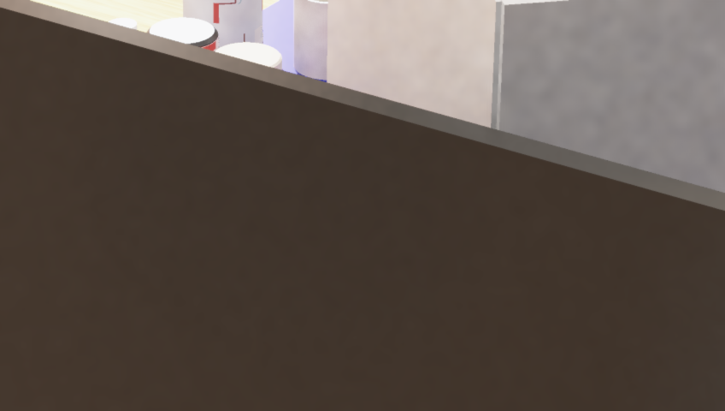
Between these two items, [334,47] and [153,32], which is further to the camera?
[153,32]

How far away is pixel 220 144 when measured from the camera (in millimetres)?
1599

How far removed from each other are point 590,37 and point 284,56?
51.57 inches

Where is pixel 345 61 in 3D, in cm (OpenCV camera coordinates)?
(-1.3, -11.2, 197.4)

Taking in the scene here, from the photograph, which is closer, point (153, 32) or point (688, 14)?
point (688, 14)

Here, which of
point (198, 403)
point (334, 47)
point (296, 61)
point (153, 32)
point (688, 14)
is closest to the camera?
point (688, 14)

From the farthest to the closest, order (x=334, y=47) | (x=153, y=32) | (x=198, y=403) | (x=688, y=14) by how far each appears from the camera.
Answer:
(x=153, y=32), (x=334, y=47), (x=198, y=403), (x=688, y=14)

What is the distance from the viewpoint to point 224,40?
8.982 ft

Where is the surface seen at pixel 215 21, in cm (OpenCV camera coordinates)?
(-15.8, -19.7, 272.8)

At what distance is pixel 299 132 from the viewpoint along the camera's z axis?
1560mm

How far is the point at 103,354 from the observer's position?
1731 mm

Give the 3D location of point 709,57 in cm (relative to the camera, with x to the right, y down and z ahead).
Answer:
(21.1, -9.0, 154.5)

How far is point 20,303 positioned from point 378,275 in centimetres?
30.9

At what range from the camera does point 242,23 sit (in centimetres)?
273.5

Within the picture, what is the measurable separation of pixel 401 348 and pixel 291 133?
0.496 ft

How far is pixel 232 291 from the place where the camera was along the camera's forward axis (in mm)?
1643

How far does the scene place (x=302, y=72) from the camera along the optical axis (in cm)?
276.8

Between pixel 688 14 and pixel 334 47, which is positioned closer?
pixel 688 14

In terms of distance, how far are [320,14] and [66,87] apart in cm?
109.0

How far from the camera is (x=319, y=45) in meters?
2.741

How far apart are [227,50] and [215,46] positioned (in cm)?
6.7

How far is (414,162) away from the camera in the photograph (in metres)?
1.521

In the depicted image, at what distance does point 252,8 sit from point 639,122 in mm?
1227
